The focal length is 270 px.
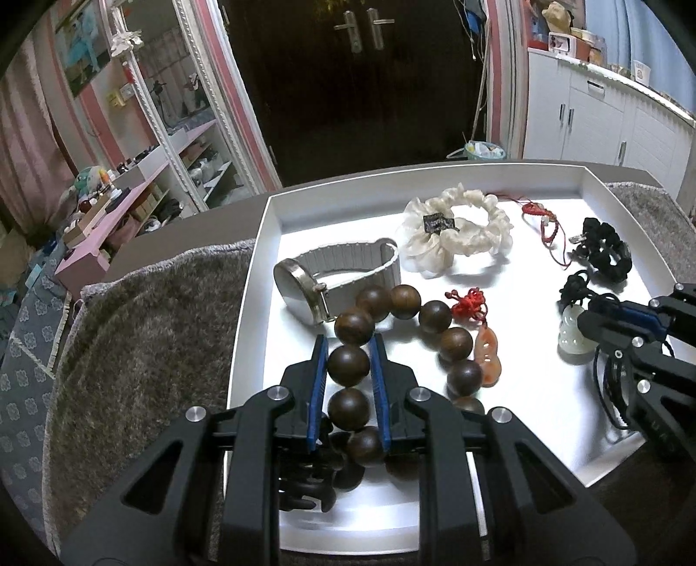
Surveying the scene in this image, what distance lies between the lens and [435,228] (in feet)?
0.600

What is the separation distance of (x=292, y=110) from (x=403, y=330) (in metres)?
1.607

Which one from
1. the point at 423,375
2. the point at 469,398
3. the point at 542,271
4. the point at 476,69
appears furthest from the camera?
the point at 476,69

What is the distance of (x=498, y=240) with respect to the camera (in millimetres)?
150

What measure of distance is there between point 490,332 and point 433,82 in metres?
1.655

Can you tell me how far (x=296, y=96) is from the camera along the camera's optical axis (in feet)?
4.203

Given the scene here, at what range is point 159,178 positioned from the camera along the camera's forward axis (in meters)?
1.135

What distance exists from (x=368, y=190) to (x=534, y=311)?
159 millimetres

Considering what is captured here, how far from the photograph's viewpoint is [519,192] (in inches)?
8.47

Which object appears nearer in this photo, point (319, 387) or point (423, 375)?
point (319, 387)

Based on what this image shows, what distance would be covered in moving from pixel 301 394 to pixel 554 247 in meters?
0.216

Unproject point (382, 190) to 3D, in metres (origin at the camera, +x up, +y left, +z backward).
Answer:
(0.073, -0.029, -0.218)

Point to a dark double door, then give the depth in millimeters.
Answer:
(361, 65), 1156 millimeters

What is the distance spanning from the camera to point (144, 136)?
1.016m

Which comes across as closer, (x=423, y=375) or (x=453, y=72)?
(x=423, y=375)

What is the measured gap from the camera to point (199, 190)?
1474mm

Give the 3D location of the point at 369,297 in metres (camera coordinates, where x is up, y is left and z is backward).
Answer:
(-0.010, -0.011, -0.140)

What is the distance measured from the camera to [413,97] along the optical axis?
1.301m
